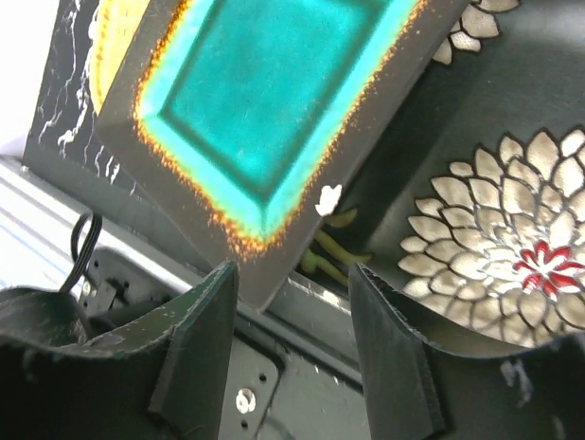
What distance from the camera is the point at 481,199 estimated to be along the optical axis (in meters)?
0.197

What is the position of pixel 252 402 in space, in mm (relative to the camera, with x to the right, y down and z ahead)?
(-29, 130, 261)

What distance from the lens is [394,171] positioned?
8.49 inches

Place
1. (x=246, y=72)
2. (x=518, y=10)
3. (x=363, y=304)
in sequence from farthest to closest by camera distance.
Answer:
(x=246, y=72), (x=518, y=10), (x=363, y=304)

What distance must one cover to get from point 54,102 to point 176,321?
0.366m

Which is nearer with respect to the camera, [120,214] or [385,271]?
[385,271]

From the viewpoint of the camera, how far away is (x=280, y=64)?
0.214 meters

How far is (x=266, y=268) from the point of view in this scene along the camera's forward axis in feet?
0.626

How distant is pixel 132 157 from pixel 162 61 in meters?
0.072

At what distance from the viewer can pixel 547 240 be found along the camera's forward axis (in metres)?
0.184

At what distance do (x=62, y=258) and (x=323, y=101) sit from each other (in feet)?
0.993

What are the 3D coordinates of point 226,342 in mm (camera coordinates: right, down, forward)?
(-22, 42, 125)

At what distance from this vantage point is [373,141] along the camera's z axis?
164mm

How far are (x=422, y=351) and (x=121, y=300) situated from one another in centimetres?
30.0

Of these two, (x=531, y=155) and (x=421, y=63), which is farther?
(x=531, y=155)

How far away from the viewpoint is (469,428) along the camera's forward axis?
53 mm

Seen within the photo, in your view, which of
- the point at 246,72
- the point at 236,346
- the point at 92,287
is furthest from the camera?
the point at 92,287

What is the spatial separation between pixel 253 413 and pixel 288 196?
0.166 meters

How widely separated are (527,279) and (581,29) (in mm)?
122

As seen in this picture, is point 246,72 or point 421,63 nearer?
point 421,63

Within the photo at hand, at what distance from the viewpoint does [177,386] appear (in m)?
0.075

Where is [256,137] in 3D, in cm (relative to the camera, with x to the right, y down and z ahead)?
(-2.1, -4.8, 21.7)

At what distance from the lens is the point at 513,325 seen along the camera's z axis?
18.8 cm
